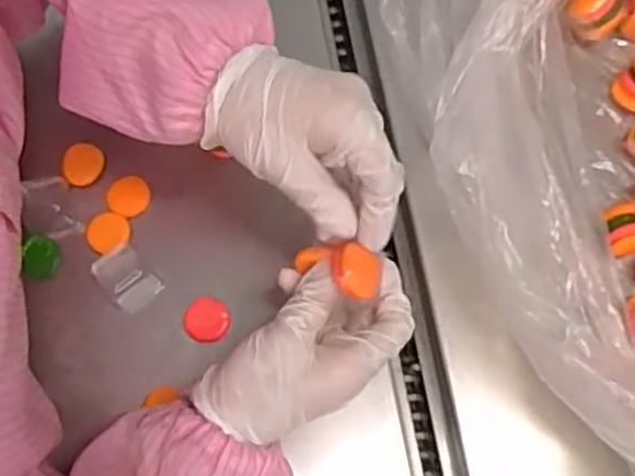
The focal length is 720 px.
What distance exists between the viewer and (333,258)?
373 millimetres

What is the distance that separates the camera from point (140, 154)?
0.499m

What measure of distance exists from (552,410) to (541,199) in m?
0.137

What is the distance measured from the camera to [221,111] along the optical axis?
0.344 metres

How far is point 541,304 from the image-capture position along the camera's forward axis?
1.359 feet

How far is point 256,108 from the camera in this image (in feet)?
1.116

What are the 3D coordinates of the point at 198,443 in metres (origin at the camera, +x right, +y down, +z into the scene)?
(-0.056, 0.098, 0.336)

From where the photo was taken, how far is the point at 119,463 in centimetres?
35.8

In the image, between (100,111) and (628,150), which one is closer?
(100,111)

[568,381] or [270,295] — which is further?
[270,295]

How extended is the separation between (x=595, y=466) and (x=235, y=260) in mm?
262

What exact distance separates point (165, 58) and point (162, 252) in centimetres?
16.9

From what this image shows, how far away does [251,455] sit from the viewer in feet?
1.141

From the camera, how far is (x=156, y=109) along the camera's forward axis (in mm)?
350

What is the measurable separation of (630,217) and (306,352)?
0.238 meters

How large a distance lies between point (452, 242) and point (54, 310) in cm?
27.3

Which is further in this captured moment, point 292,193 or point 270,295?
point 270,295

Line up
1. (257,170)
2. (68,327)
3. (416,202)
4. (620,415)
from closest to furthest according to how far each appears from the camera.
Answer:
(257,170) → (620,415) → (68,327) → (416,202)

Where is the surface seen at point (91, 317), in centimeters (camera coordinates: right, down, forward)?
(-14.7, 5.2, 45.9)

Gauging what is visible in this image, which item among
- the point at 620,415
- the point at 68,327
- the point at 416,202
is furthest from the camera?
the point at 416,202

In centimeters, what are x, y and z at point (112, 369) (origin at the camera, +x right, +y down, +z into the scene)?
(-13.1, 8.4, 44.9)

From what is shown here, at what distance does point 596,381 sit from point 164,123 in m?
0.267

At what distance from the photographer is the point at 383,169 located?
0.338 meters
